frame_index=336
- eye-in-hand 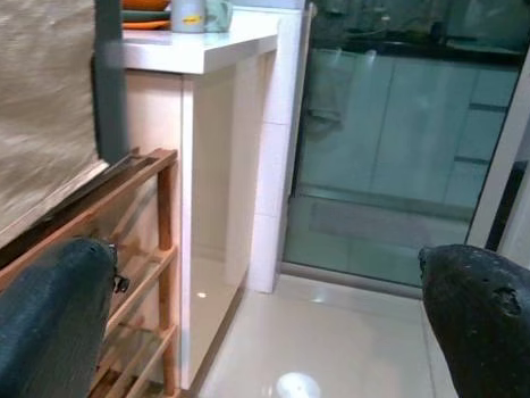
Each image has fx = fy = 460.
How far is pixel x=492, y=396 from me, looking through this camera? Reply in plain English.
It's 3.1 in away.
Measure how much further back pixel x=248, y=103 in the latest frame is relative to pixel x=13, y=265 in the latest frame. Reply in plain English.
Roughly 25.7 in farther from the camera.
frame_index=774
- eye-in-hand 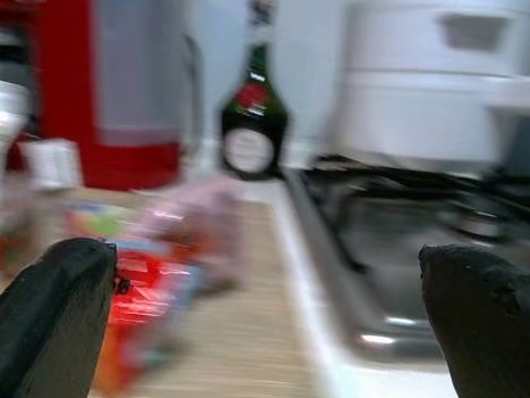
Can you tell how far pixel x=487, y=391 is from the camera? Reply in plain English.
The depth is 3.1 in.
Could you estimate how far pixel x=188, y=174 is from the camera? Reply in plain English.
Roughly 23.5 in from the viewpoint.
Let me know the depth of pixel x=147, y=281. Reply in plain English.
Somewhere near 6.8 in.
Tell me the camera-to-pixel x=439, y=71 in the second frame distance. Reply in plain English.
Around 17.8 in.
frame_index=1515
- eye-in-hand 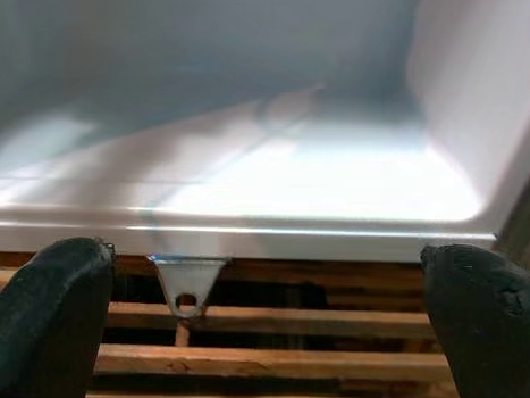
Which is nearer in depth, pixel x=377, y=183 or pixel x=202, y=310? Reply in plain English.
Pixel x=202, y=310 is closer to the camera.
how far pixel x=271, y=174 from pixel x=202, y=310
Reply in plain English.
I get 3.9 in.
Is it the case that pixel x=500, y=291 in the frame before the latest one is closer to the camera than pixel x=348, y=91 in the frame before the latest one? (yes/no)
yes
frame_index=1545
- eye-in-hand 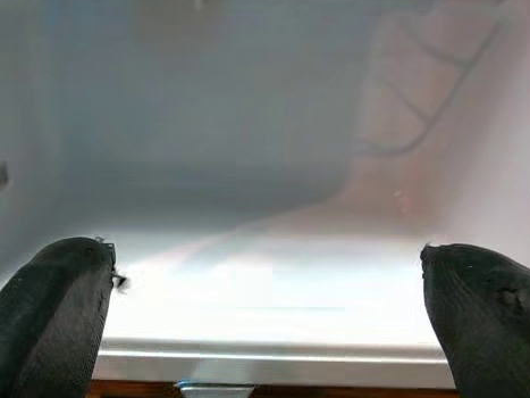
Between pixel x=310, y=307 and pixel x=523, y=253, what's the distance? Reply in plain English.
About 5.1 in apart.
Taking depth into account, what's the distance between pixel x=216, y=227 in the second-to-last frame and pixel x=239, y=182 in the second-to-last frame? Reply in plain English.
Straight line: 1.6 in.
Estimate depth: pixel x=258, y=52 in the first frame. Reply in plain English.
Somewhere near 40.2 in.
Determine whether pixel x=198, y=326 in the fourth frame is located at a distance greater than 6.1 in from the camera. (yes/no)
yes
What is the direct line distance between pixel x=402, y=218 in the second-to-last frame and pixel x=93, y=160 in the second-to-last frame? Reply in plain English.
~7.9 in
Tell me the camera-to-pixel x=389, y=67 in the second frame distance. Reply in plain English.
Somewhere near 18.5 in.
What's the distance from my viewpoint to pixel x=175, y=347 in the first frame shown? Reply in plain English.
Depth: 36.2 in.
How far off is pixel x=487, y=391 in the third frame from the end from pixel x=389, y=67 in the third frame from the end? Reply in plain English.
I get 17.0 in.
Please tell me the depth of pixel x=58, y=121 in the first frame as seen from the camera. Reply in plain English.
18.5 in from the camera.
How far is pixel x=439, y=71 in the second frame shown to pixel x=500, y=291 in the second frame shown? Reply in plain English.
Around 16.5 in.
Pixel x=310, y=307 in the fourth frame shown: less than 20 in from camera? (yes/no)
yes
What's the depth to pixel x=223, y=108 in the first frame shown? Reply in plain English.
35.2 in from the camera.
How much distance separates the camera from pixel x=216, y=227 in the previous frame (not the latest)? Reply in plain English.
Roughly 10.5 in.
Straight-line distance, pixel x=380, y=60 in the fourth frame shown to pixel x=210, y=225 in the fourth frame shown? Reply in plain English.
~7.9 in
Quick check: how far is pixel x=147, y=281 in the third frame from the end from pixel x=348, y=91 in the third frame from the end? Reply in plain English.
Around 15.6 in.
